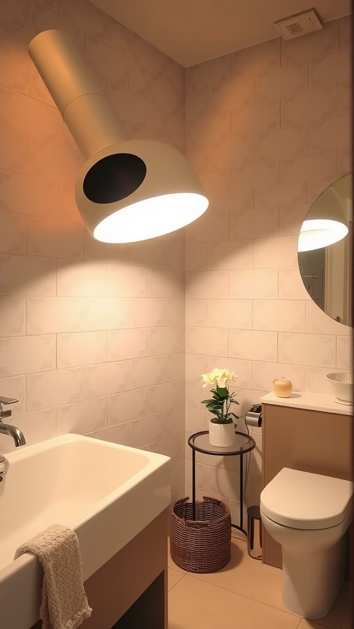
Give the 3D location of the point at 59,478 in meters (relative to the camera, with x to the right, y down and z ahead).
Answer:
(-0.50, 0.69, 1.95)

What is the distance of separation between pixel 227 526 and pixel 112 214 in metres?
1.87

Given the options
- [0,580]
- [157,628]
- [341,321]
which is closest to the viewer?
[0,580]

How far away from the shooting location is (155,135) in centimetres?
272

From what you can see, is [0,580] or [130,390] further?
[130,390]

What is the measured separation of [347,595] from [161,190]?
2153 millimetres

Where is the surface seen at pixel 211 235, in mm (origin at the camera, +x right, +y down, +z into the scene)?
(214, -487, 2850)

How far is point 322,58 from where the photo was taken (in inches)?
95.7

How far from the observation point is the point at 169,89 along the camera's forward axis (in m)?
2.81

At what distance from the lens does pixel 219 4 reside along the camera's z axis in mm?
2301

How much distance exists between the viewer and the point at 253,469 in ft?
8.91

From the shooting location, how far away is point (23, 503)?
1765mm

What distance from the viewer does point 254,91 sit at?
2662 mm

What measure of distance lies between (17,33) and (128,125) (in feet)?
2.38

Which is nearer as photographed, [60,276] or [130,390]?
[60,276]

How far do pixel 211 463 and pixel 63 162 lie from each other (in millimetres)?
1945

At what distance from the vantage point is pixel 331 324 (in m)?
2.42

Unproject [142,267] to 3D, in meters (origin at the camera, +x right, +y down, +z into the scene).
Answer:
(-0.19, -0.27, 2.63)

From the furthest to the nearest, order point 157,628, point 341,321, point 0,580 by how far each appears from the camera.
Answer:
point 341,321
point 157,628
point 0,580

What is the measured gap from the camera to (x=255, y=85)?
2.65m

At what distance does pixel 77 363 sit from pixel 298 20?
6.74 ft

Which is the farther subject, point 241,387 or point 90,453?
point 241,387

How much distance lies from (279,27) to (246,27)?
0.62 ft
